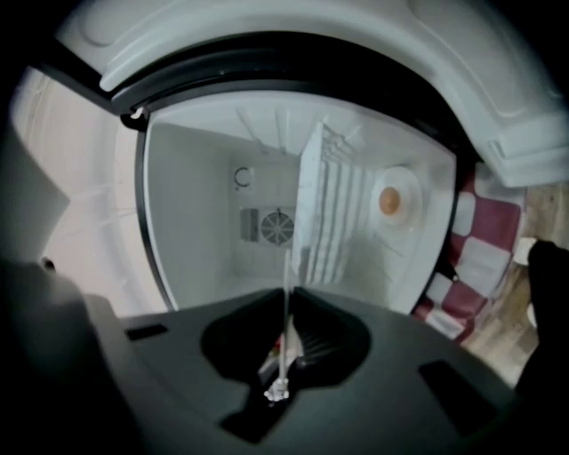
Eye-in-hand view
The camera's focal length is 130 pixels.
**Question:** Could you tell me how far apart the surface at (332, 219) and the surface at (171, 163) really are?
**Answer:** 0.34 m

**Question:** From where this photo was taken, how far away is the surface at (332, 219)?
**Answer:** 0.34 m

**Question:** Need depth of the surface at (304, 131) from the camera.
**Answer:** 0.16 m

